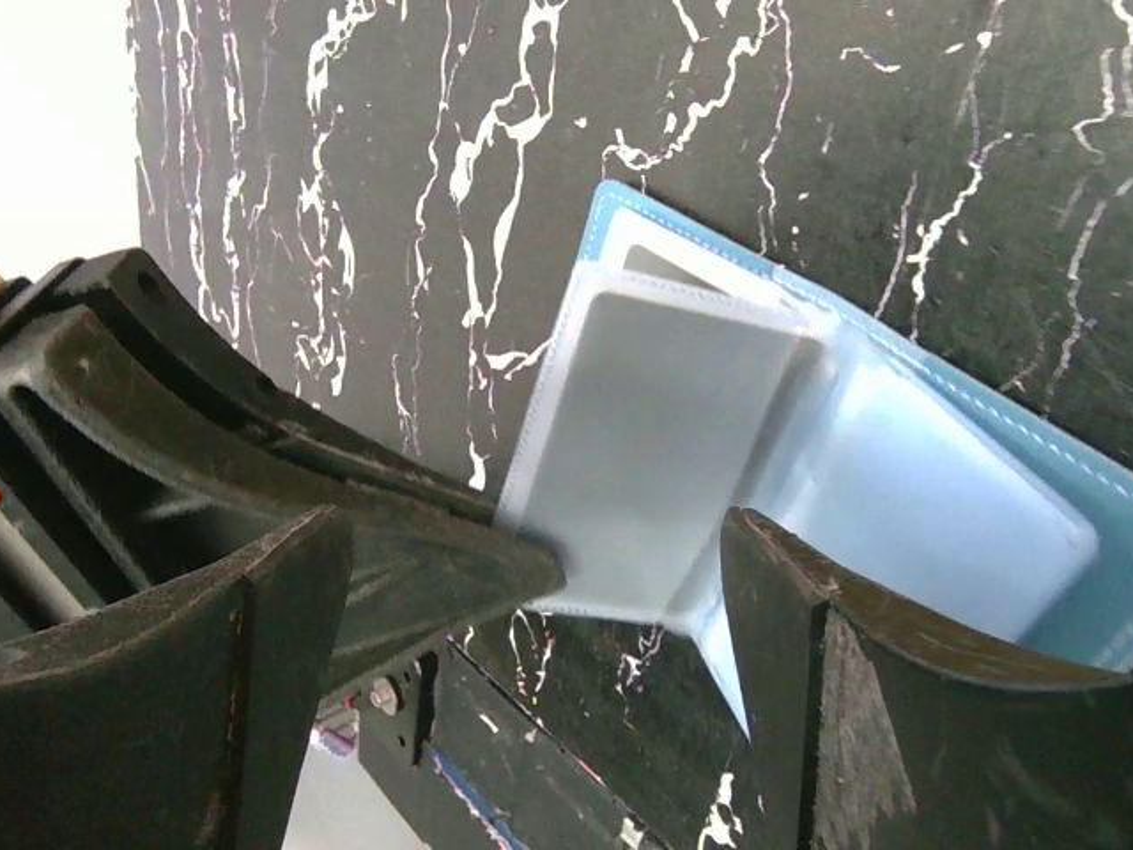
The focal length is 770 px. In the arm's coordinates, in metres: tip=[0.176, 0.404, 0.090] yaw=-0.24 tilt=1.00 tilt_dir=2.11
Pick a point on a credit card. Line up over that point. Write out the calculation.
Credit card: at (652, 417)
Spot straight below the gripper: (698, 472)
Gap right in the picture ≈ -0.006 m
Gap up in the picture ≈ 0.014 m
Picture right, in the arm's axes = (cos(yaw), sin(yaw)) = (cos(-0.24), sin(-0.24)) = (0.971, -0.238)
Picture up, in the arm's axes = (-sin(yaw), cos(yaw)) = (0.238, 0.971)
Move = gap right × picture right + gap up × picture up = -0.006 × (0.971, -0.238) + 0.014 × (0.238, 0.971) = (-0.002, 0.015) m
New position = tip + move = (0.176, 0.404) + (-0.002, 0.015) = (0.174, 0.419) m
Length of the move = √((-0.002)² + 0.015²) = 0.015 m
Already lined up (within 0.02 m)? 0.015 < 0.02, so yes
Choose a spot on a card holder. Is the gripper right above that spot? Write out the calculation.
Card holder: at (988, 514)
Spot straight below the gripper: (698, 472)
Gap right in the picture ≈ 0.063 m
Gap up in the picture ≈ 0.004 m
Picture right, in the arm's axes = (cos(yaw), sin(yaw)) = (cos(-0.24), sin(-0.24)) = (0.971, -0.238)
Picture up, in the arm's axes = (-sin(yaw), cos(yaw)) = (0.238, 0.971)
Move = gap right × picture right + gap up × picture up = 0.063 × (0.971, -0.238) + 0.004 × (0.238, 0.971) = (0.062, -0.011) m
New position = tip + move = (0.176, 0.404) + (0.062, -0.011) = (0.238, 0.393) m
Length of the move = √(0.062² + (-0.011)²) = 0.063 m
Lined up (within 0.02 m)? 0.063 ≥ 0.02, so no
